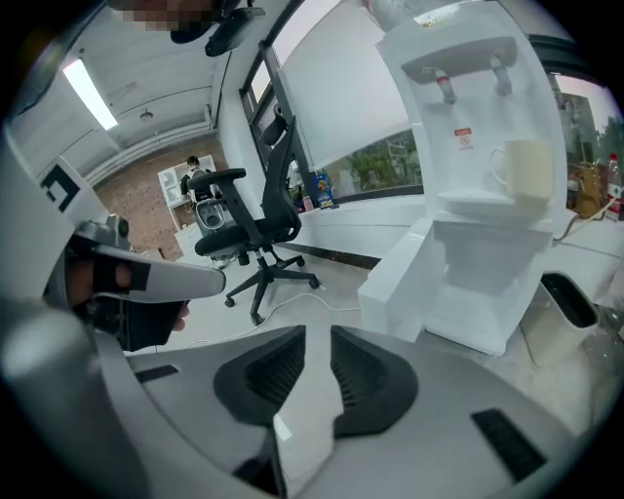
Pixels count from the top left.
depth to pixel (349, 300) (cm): 70
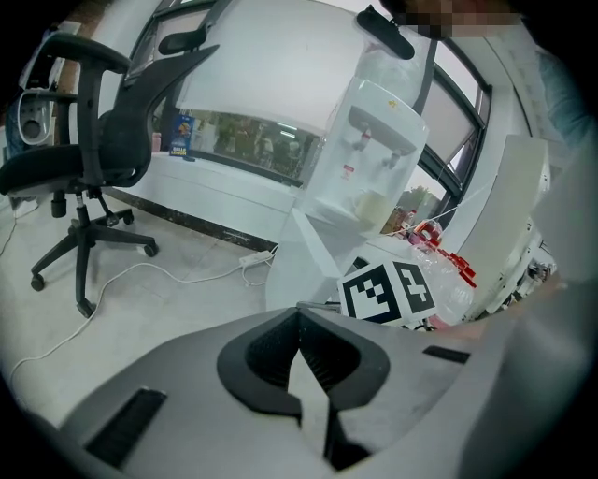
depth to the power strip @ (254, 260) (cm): 72
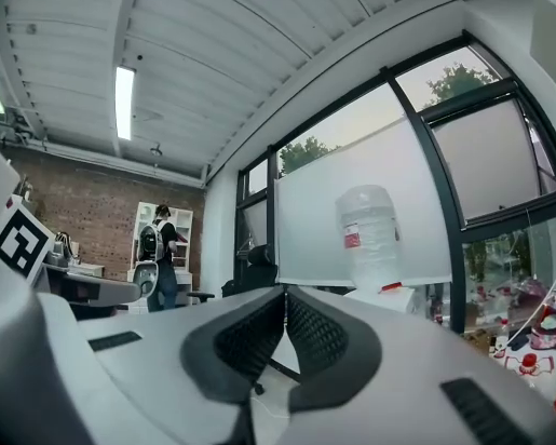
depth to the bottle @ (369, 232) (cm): 63
